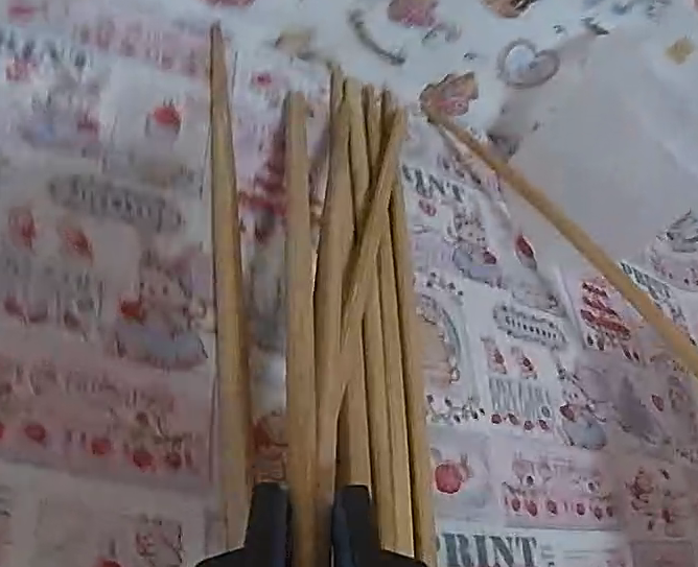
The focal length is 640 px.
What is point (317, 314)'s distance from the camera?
185mm

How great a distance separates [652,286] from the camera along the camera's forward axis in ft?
1.20

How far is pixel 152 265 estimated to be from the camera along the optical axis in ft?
0.61

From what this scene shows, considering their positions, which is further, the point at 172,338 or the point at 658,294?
the point at 658,294

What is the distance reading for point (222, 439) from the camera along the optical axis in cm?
16.4

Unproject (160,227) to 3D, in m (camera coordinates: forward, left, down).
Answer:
(0.196, 0.059, -0.018)

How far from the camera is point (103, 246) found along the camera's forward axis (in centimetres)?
18.1

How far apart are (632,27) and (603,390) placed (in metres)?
0.18

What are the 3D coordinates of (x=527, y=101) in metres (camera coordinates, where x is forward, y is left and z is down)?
(0.334, -0.098, -0.100)

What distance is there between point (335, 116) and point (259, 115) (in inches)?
1.37

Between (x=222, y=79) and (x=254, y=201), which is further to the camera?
(x=222, y=79)

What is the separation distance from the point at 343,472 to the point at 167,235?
93 mm

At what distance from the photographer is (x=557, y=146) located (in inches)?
11.39

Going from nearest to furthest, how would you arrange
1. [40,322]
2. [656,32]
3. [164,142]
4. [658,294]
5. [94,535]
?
[94,535] < [40,322] < [164,142] < [656,32] < [658,294]

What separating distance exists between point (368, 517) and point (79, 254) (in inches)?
4.66

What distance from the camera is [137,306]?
0.576 ft

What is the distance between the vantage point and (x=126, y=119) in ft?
0.71

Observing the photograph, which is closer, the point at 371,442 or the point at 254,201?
the point at 371,442

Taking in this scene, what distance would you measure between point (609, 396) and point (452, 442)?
107 millimetres

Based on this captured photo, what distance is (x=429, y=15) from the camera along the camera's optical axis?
0.28 m

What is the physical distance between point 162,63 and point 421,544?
0.20m

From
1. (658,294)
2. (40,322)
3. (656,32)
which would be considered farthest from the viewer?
(658,294)

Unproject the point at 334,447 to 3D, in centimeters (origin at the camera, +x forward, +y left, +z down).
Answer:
(15.8, 0.3, 4.1)
